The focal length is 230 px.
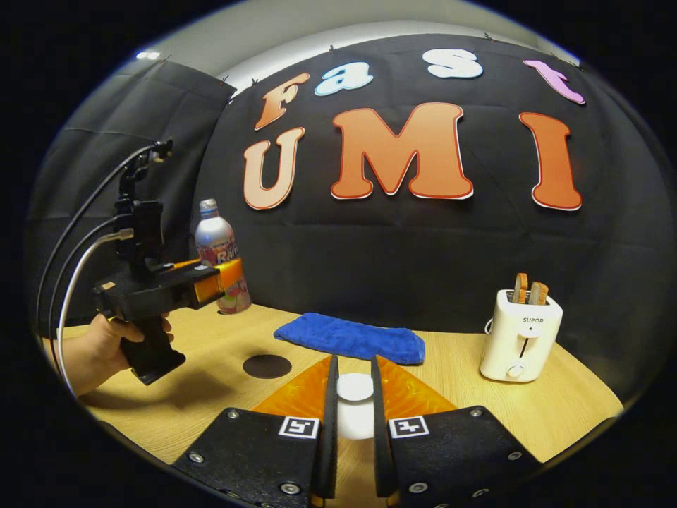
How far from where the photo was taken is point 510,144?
1.083 ft

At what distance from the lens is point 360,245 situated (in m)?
0.544

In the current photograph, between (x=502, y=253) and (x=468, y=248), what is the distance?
0.269ft

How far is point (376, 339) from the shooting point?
460 millimetres

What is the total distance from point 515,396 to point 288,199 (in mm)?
734

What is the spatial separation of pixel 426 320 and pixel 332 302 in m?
0.257

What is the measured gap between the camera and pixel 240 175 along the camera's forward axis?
718 millimetres

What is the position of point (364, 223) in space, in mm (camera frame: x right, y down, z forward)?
(63, -83, 530)

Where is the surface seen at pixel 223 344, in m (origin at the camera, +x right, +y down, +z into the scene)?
(-0.265, 0.230, 0.426)

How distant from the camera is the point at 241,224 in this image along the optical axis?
2.346 feet

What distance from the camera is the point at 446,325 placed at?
0.491m

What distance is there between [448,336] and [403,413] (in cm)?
50.1

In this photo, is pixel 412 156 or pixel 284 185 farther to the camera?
pixel 284 185

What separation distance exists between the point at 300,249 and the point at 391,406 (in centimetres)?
56.3

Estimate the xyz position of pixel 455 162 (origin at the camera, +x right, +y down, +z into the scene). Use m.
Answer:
(0.251, -0.229, 0.404)

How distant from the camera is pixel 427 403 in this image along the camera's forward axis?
0.079m

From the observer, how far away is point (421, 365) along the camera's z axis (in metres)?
0.364

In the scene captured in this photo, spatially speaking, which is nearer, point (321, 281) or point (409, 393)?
point (409, 393)

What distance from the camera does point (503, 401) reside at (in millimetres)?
197

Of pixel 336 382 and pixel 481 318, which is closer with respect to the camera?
pixel 336 382

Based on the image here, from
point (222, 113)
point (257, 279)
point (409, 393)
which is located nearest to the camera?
point (409, 393)

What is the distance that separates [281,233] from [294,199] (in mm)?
119

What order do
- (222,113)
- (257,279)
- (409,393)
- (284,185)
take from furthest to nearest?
(222,113) → (257,279) → (284,185) → (409,393)
